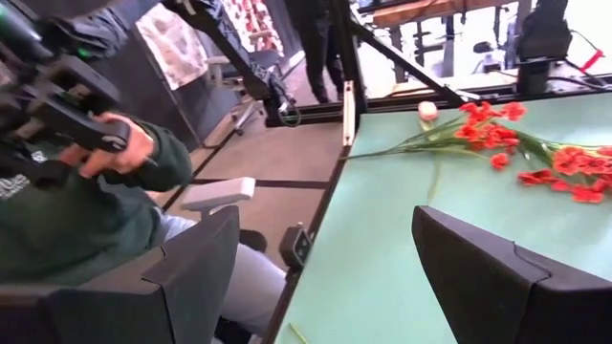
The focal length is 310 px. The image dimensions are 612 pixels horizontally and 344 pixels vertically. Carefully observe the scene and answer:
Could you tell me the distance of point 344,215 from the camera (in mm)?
536

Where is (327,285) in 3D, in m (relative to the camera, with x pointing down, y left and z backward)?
(0.164, -0.032, -0.438)

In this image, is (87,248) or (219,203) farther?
(219,203)

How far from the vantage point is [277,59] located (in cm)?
332.5

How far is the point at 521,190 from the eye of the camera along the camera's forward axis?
1.540 feet

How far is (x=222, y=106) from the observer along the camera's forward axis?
3274mm

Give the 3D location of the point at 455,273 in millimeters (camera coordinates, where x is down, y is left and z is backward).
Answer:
(28, -40, -82)

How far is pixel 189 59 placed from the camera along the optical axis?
2912mm

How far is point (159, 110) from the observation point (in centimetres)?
266.0

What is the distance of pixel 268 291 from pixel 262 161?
6.476 feet

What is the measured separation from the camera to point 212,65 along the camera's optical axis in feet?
9.854

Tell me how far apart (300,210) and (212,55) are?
2.057 metres

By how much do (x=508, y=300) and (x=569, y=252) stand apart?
42.8cm

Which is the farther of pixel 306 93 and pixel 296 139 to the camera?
pixel 306 93

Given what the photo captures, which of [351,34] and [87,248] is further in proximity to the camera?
[351,34]

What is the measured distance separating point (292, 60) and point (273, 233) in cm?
284.4

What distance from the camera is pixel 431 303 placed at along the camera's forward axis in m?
0.377

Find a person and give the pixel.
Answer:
(86, 200)
